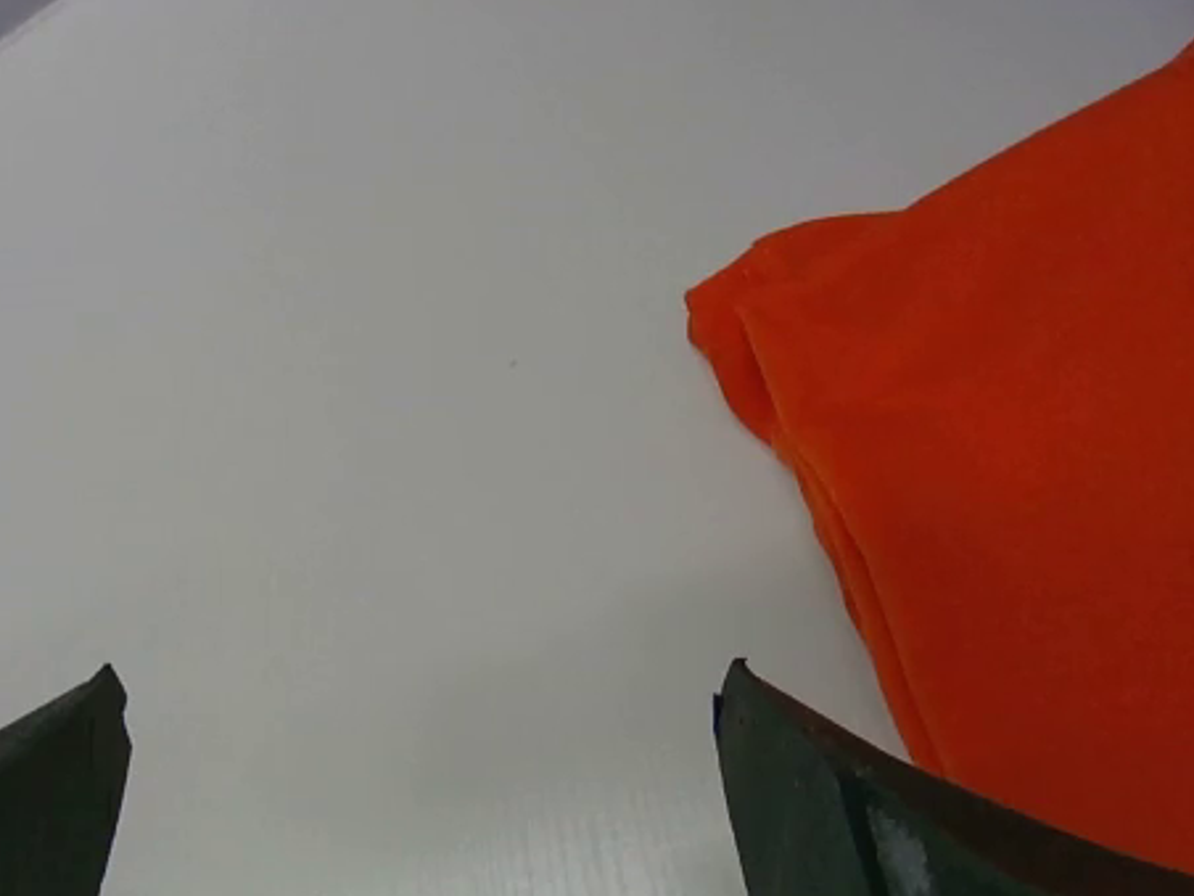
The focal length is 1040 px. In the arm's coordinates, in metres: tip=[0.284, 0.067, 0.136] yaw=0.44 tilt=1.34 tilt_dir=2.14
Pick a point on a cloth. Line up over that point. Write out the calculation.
Cloth: pixel (1020, 381)
Going straight down, the gripper lands at: (689, 834)
Error right in the image ≈ 0.089 m
Error up in the image ≈ 0.075 m
Image right, in the arm's axes = (cos(yaw), sin(yaw)) = (cos(0.44), sin(0.44)) = (0.905, 0.426)
Image up, in the arm's axes = (-sin(yaw), cos(yaw)) = (-0.426, 0.905)
Move = error right × image right + error up × image up = 0.089 × (0.905, 0.426) + 0.075 × (-0.426, 0.905) = (0.049, 0.106) m
Target = tip + move = (0.284, 0.067) + (0.049, 0.106) = (0.333, 0.173) m
Length of the move = √(0.049² + 0.106²) = 0.117 m
Lined up before moving (within 0.02 m)? 0.117 ≥ 0.02, so no
